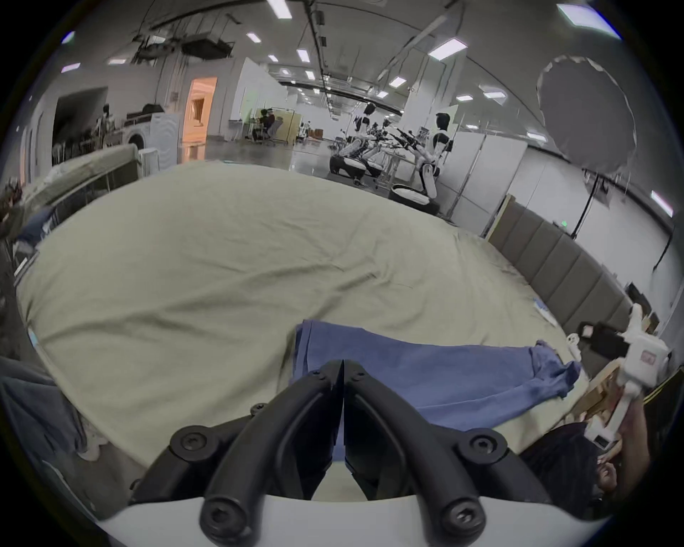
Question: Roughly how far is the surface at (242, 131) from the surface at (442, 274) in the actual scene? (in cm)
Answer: 759.5 centimetres

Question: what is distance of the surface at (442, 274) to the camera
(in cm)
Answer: 50.2 centimetres

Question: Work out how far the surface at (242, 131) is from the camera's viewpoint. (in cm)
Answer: 514.3 centimetres

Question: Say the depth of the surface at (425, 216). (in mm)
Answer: 1012 millimetres

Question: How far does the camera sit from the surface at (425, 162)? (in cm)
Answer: 220.1 centimetres

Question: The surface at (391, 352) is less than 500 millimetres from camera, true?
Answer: yes

